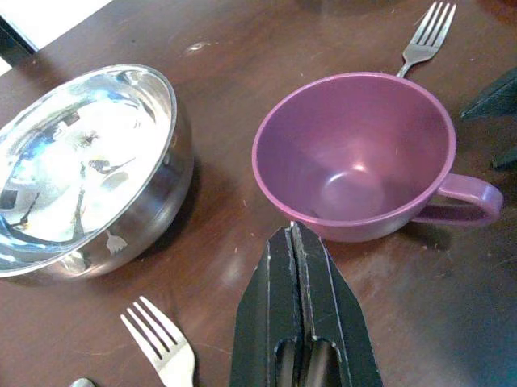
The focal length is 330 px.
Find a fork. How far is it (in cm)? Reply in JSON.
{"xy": [164, 344], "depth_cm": 20.0}
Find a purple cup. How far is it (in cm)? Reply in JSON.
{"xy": [354, 151], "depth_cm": 23.0}
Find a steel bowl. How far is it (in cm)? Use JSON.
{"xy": [95, 156], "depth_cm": 26.4}
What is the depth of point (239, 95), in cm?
31.1
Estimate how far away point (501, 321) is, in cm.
16.5
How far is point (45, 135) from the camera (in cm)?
26.7
